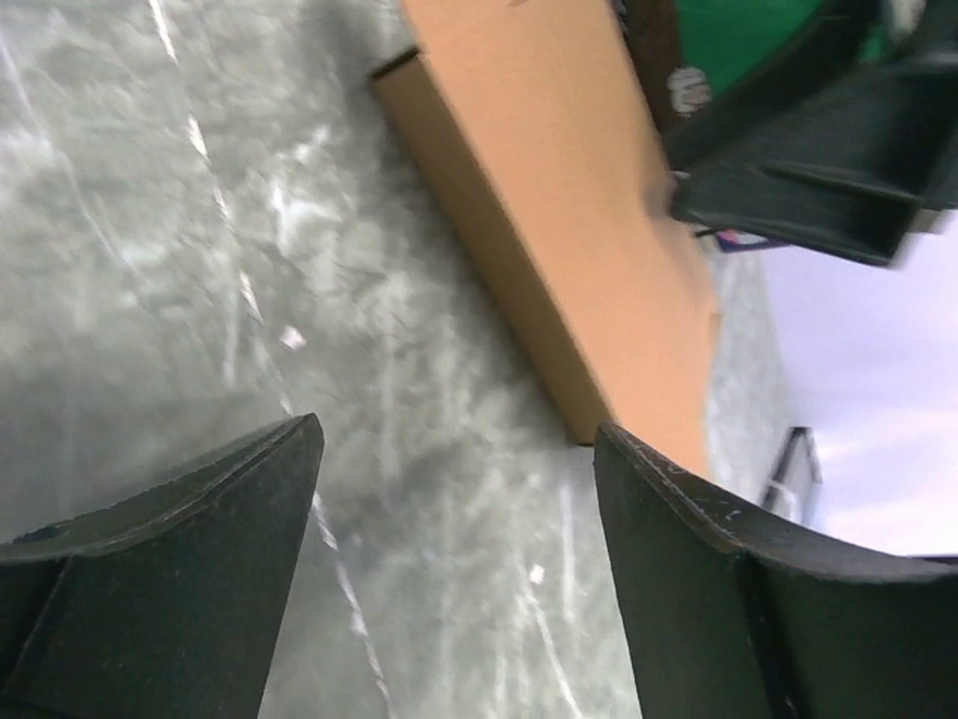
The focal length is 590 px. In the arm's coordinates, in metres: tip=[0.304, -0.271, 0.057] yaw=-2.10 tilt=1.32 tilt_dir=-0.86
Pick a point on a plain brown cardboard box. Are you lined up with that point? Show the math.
Plain brown cardboard box: pixel (623, 273)
Spot straight below the gripper: (349, 445)
Error right in the picture ≈ 0.078 m
Error up in the picture ≈ 0.069 m
Picture right, in the arm's axes = (cos(yaw), sin(yaw)) = (cos(-2.10), sin(-2.10)) = (-0.505, -0.863)
Picture up, in the arm's axes = (-sin(yaw), cos(yaw)) = (0.863, -0.505)
Move = error right · picture right + error up · picture up = 0.078 · (-0.505, -0.863) + 0.069 · (0.863, -0.505) = (0.020, -0.102) m
Target = tip + move = (0.304, -0.271) + (0.020, -0.102) = (0.324, -0.373) m
Length of the move = √(0.020² + (-0.102)²) = 0.104 m
Lined up (within 0.02 m)? 0.104 ≥ 0.02, so no
